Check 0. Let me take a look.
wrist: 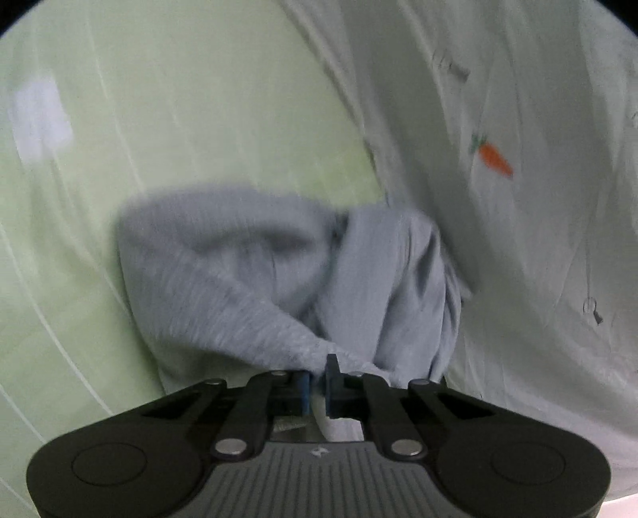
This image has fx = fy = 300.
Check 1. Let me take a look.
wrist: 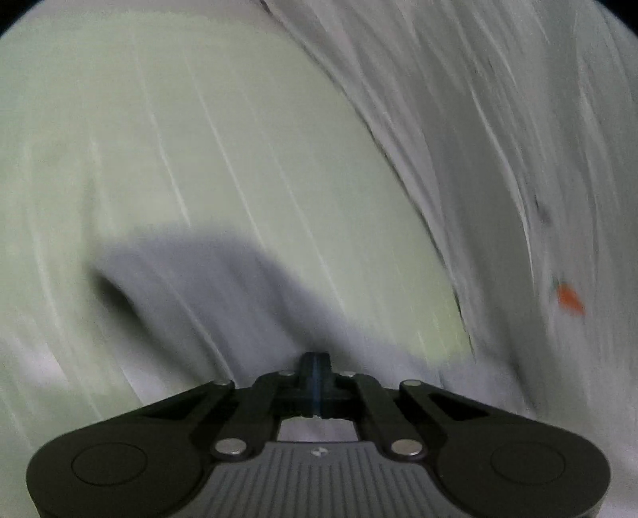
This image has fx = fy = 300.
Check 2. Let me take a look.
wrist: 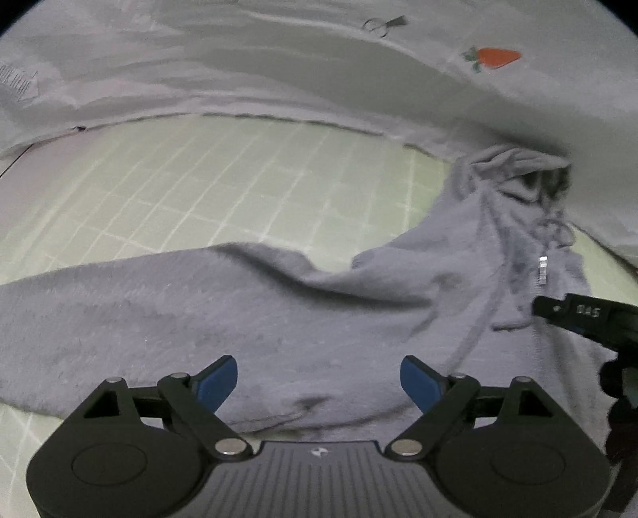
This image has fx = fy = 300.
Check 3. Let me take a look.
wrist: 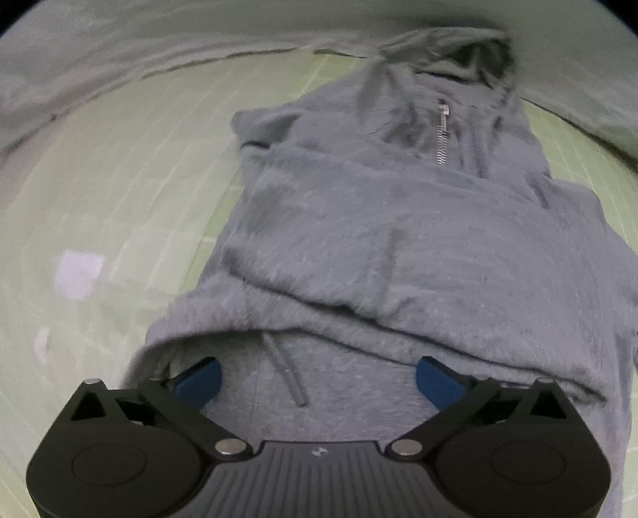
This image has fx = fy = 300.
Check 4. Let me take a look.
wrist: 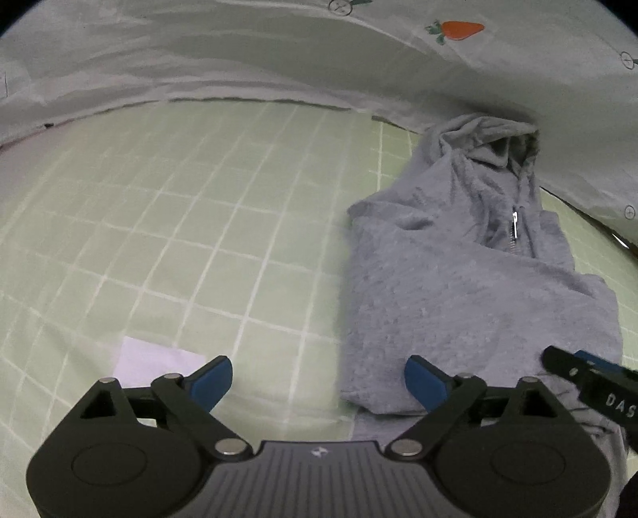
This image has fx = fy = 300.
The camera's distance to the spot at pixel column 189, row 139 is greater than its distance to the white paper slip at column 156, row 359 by 11.1cm.
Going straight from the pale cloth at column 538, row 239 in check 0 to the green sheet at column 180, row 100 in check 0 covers 44.9cm.
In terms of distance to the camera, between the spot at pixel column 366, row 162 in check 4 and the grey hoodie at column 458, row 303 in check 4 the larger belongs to the spot at pixel column 366, row 162 in check 4.
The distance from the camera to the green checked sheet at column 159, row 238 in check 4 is 20.5cm.
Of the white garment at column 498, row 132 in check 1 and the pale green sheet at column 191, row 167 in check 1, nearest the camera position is the pale green sheet.
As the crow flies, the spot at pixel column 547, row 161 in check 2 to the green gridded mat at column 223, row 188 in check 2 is 40.9cm.
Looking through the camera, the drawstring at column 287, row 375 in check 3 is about 14.7cm away.
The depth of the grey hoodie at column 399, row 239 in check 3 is 17.4cm.
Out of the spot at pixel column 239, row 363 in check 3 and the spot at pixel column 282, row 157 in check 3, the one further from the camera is the spot at pixel column 282, row 157 in check 3.
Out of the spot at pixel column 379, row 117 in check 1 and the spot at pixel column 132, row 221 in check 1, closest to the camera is the spot at pixel column 132, row 221 in check 1.
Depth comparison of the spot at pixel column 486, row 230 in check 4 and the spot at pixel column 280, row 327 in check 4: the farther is the spot at pixel column 486, row 230 in check 4.
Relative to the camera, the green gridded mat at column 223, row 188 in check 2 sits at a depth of 26.5cm.
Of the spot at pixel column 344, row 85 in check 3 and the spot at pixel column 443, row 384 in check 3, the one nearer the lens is the spot at pixel column 443, row 384 in check 3.
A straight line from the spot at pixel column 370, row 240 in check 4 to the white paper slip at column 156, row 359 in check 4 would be 15.9cm long.
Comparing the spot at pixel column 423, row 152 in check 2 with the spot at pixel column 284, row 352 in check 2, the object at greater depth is the spot at pixel column 423, row 152 in check 2.
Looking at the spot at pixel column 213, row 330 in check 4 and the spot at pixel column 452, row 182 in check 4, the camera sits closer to the spot at pixel column 213, row 330 in check 4.
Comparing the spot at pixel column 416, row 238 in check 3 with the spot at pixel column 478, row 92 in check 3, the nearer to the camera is the spot at pixel column 416, row 238 in check 3.
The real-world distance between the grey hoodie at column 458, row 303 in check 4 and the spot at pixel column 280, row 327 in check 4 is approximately 12.7cm.
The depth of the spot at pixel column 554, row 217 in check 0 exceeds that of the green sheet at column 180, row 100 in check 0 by 12.6cm.
